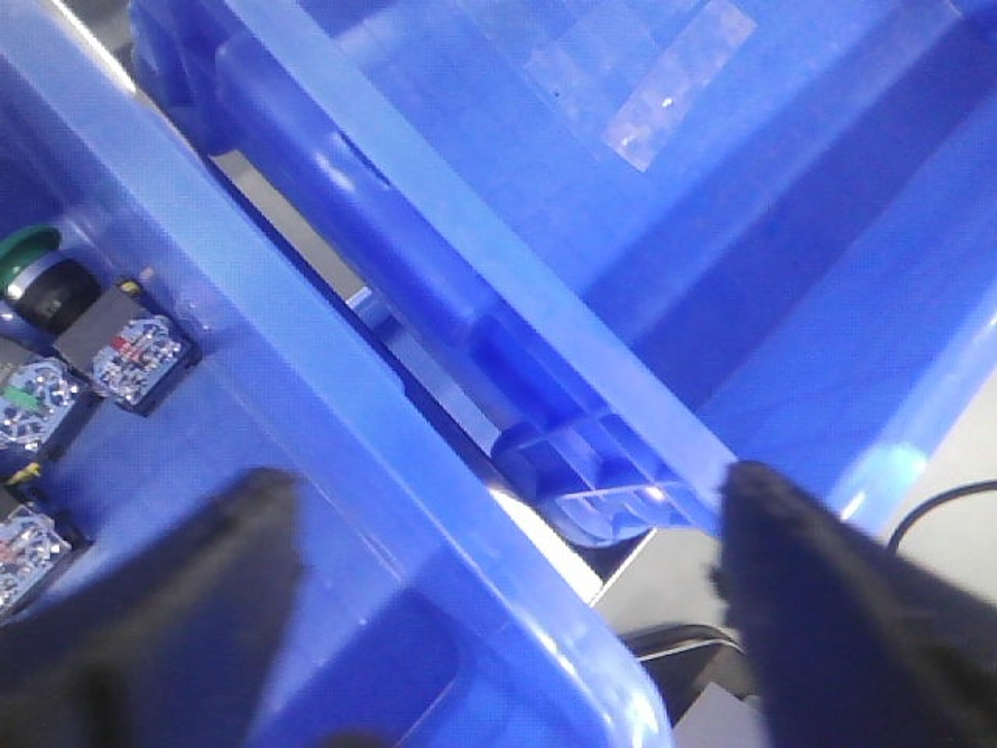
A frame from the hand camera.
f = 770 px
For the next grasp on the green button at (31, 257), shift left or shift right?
left

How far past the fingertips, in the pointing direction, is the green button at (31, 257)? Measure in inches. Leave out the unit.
8.1

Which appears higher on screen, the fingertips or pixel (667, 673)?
the fingertips

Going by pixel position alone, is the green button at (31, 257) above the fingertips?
yes

